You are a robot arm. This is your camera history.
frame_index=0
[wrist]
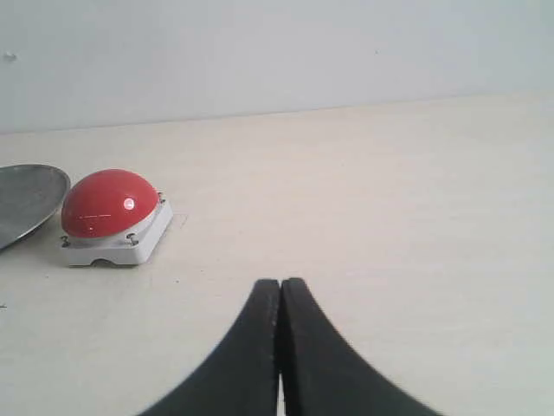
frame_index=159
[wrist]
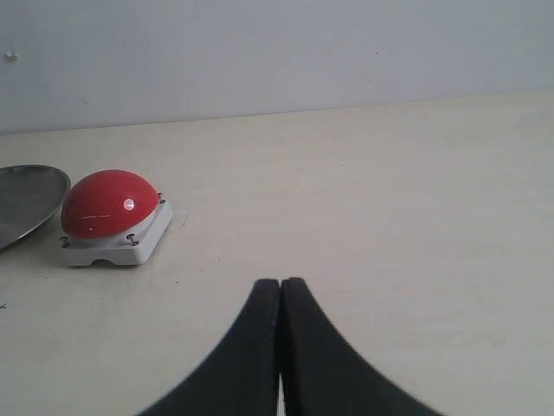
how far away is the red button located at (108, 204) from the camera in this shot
Roughly 390 mm.
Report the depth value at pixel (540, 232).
Close to 388 mm.
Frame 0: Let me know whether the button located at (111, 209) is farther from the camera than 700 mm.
no
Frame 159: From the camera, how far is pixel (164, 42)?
I'd estimate 615 mm.
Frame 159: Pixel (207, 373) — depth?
Around 73 mm.
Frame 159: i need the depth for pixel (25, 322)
It's about 364 mm away.
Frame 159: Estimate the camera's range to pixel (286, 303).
It's about 100 mm away.
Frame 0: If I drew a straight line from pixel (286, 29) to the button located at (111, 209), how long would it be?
Estimated: 357 mm.
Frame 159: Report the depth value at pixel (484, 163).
Estimated at 493 mm.
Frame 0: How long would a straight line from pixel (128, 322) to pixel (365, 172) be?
Approximately 303 mm.
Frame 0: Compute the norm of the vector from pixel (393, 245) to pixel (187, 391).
About 349 mm, straight-line.
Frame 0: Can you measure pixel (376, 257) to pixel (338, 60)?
My estimate is 343 mm.
